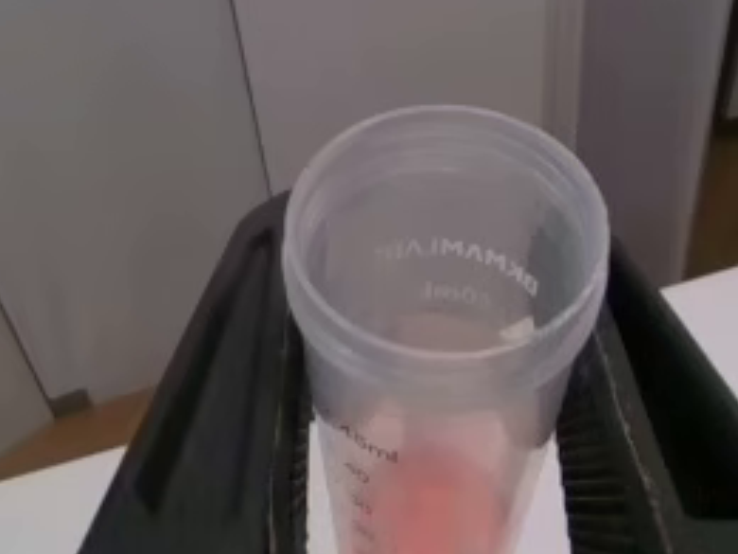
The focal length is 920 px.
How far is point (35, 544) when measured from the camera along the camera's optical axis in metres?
0.418

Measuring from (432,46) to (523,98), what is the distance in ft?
0.364

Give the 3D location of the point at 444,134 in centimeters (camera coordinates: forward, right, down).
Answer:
(10.7, 0.9, -1.7)

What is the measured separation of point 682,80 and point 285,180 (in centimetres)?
52.3

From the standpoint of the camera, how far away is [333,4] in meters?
1.002

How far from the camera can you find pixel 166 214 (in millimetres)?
1213

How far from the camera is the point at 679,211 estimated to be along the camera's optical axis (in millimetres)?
1305

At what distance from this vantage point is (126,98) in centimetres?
108.6

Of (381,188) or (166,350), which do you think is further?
(166,350)

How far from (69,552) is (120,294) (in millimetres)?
894

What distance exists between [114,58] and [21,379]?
514mm

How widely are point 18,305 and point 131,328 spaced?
0.545 feet

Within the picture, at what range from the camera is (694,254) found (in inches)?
60.10

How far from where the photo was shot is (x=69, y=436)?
1.371m

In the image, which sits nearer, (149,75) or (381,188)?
(381,188)

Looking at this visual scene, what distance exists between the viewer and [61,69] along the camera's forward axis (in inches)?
40.74

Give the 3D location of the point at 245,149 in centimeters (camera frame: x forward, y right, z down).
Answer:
(118.8, -16.2, -16.6)

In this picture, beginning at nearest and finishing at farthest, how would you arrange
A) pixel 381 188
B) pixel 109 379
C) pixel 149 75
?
pixel 381 188 → pixel 149 75 → pixel 109 379

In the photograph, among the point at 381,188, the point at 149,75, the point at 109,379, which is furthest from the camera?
the point at 109,379

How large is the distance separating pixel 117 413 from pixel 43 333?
0.185 m

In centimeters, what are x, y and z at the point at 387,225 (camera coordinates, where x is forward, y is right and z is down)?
(11.3, 0.2, -0.6)

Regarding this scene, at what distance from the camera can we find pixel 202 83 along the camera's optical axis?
110.9cm

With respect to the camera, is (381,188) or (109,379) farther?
(109,379)
